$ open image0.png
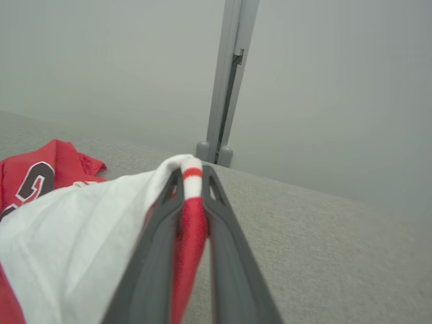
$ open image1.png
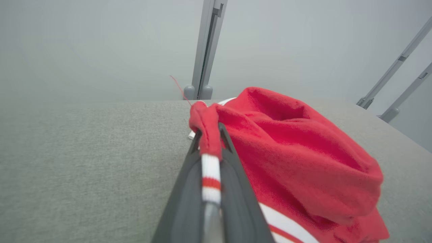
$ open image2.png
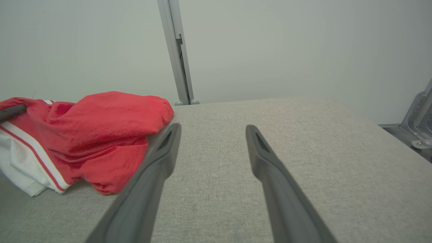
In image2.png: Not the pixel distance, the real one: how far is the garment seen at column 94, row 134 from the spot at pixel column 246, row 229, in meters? 0.210m
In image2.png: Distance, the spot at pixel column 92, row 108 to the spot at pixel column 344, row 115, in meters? 0.439m
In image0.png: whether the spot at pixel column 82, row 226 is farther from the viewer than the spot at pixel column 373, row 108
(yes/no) No
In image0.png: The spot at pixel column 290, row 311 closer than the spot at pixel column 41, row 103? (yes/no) Yes
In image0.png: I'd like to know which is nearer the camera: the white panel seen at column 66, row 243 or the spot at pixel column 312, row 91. The white panel seen at column 66, row 243
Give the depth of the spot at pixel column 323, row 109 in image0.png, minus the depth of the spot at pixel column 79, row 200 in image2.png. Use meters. 0.328m
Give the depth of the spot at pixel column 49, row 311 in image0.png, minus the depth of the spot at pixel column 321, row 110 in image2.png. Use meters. -0.243m
